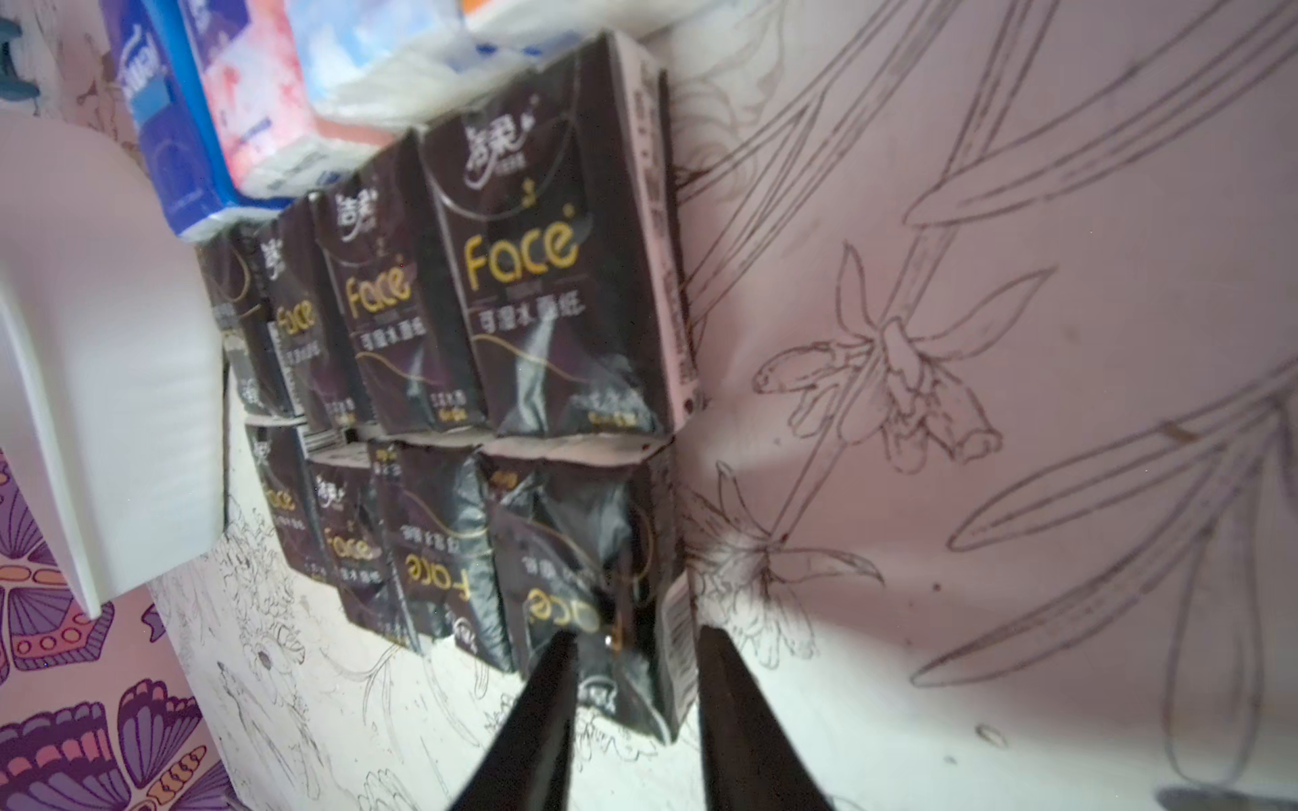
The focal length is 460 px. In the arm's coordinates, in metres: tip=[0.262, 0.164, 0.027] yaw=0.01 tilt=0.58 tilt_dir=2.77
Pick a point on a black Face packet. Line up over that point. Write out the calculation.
Black Face packet: at (579, 505)
Going straight down, the gripper lands at: (646, 649)
Error right in the image ≈ -0.015 m
Error up in the image ≈ 0.029 m
Image right, in the arm's axes = (cos(yaw), sin(yaw)) = (cos(0.01), sin(0.01)) = (1.000, 0.010)
Image up, in the arm's axes = (-sin(yaw), cos(yaw)) = (-0.010, 1.000)
Move = error right × image right + error up × image up = -0.015 × (1.000, 0.010) + 0.029 × (-0.010, 1.000) = (-0.015, 0.029) m
Target = tip + move = (0.262, 0.164) + (-0.015, 0.029) = (0.247, 0.193) m
Length of the move = √((-0.015)² + 0.029²) = 0.033 m
Lined up before the move (within 0.02 m)? 0.033 ≥ 0.02, so no
